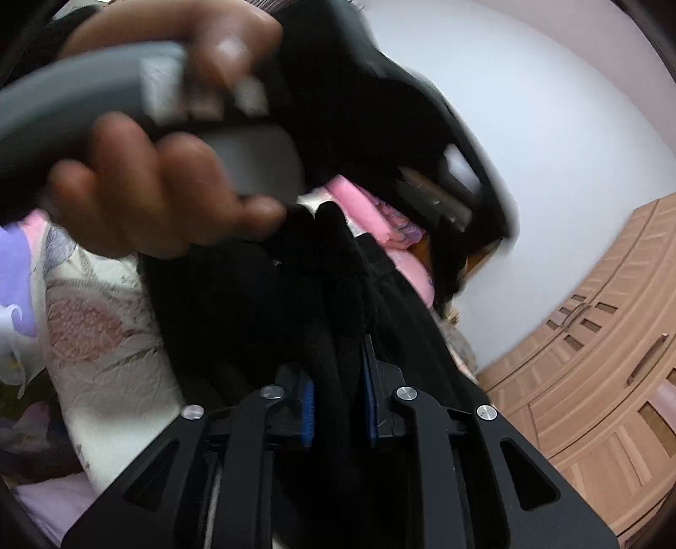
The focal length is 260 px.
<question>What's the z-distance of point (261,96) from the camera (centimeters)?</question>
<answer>7.1 cm or so.</answer>
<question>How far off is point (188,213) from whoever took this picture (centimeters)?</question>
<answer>It's about 6.4 cm away.</answer>
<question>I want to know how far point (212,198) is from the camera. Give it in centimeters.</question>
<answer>6.5 cm from the camera.</answer>
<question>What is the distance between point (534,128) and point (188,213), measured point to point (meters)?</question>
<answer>Estimated: 2.266 m.</answer>
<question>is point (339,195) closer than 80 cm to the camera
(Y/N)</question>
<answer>N</answer>
